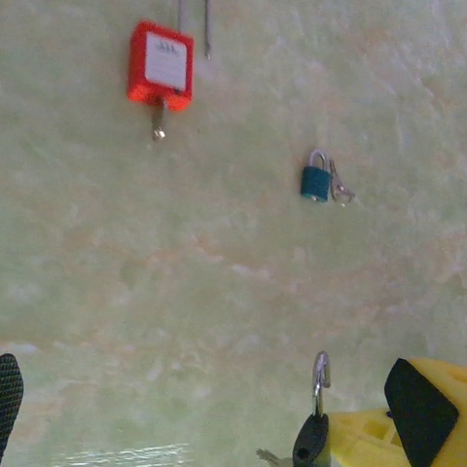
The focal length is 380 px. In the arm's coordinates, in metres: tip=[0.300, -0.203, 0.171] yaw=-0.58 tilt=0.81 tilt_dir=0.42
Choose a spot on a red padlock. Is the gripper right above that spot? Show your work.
Red padlock: pixel (160, 65)
Going straight down, the gripper lands at: (78, 315)
Gap right in the image ~ 0.034 m
Gap up in the image ~ 0.154 m
Image right, in the arm's axes = (cos(yaw), sin(yaw)) = (cos(-0.58), sin(-0.58)) = (0.836, -0.548)
Image up, in the arm's axes = (-sin(yaw), cos(yaw)) = (0.548, 0.836)
Move = gap right * image right + gap up * image up = 0.034 * (0.836, -0.548) + 0.154 * (0.548, 0.836) = (0.113, 0.110) m
New position = tip + move = (0.300, -0.203) + (0.113, 0.110) = (0.413, -0.093) m
Length of the move = sqrt(0.113**2 + 0.110**2) = 0.158 m
Lined up (within 0.02 m)? 0.158 >= 0.02, so no
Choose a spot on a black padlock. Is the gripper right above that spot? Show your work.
Black padlock: pixel (312, 439)
Going straight down, the gripper lands at: (78, 315)
Gap right in the image ~ 0.095 m
Gap up in the image ~ -0.055 m
Image right, in the arm's axes = (cos(yaw), sin(yaw)) = (cos(-0.58), sin(-0.58)) = (0.836, -0.548)
Image up, in the arm's axes = (-sin(yaw), cos(yaw)) = (0.548, 0.836)
Move = gap right * image right + gap up * image up = 0.095 * (0.836, -0.548) + (-0.055) * (0.548, 0.836) = (0.049, -0.098) m
New position = tip + move = (0.300, -0.203) + (0.049, -0.098) = (0.349, -0.301) m
Length of the move = sqrt(0.049**2 + (-0.098)**2) = 0.110 m
Lined up (within 0.02 m)? 0.110 >= 0.02, so no
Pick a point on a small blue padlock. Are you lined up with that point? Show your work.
Small blue padlock: pixel (314, 181)
Going straight down, the gripper lands at: (78, 315)
Gap right in the image ~ 0.178 m
Gap up in the image ~ 0.105 m
Image right, in the arm's axes = (cos(yaw), sin(yaw)) = (cos(-0.58), sin(-0.58)) = (0.836, -0.548)
Image up, in the arm's axes = (-sin(yaw), cos(yaw)) = (0.548, 0.836)
Move = gap right * image right + gap up * image up = 0.178 * (0.836, -0.548) + 0.105 * (0.548, 0.836) = (0.206, -0.010) m
New position = tip + move = (0.300, -0.203) + (0.206, -0.010) = (0.506, -0.213) m
Length of the move = sqrt(0.206**2 + (-0.010)**2) = 0.206 m
Lined up (within 0.02 m)? 0.206 >= 0.02, so no
